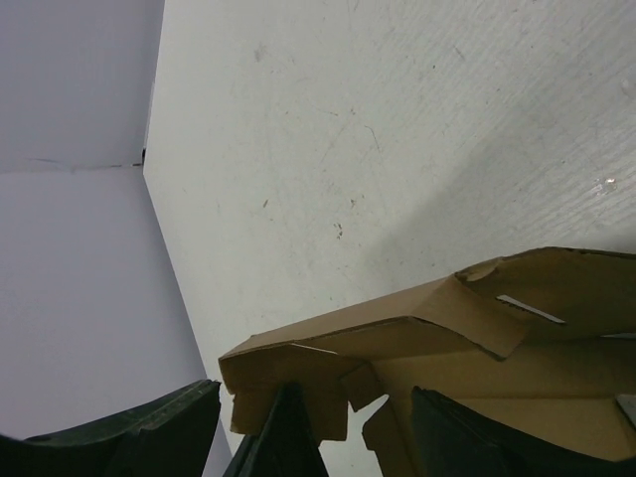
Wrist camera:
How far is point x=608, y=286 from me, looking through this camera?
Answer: ~0.11 meters
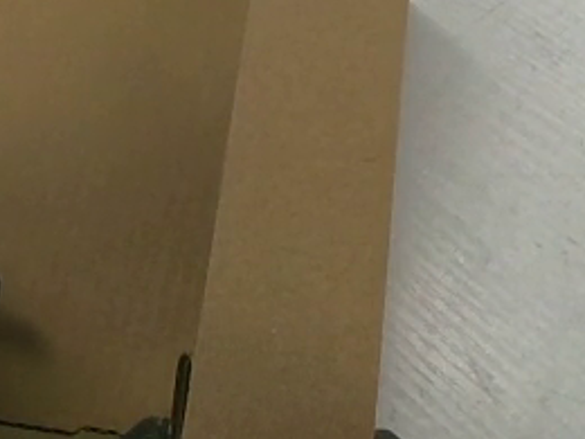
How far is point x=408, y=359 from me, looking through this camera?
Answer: ~0.20 meters
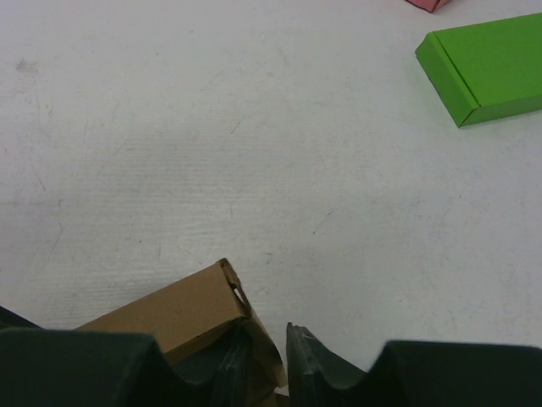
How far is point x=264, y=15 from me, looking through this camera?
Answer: ~0.30 meters
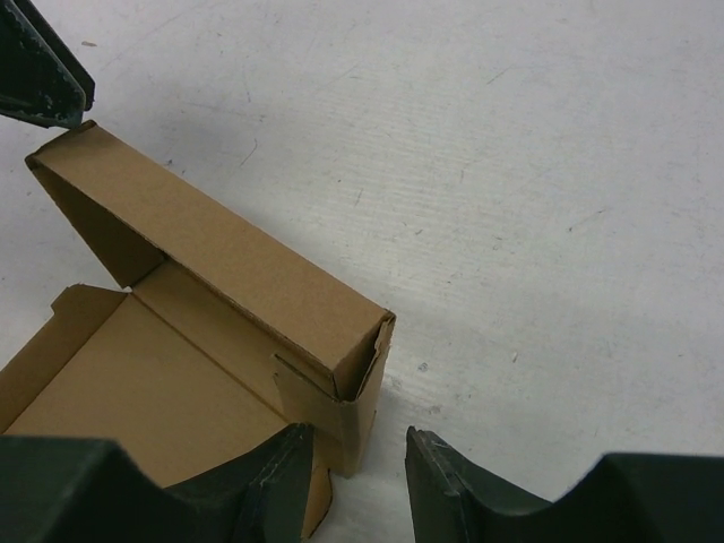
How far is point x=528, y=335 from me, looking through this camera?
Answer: ~0.18 meters
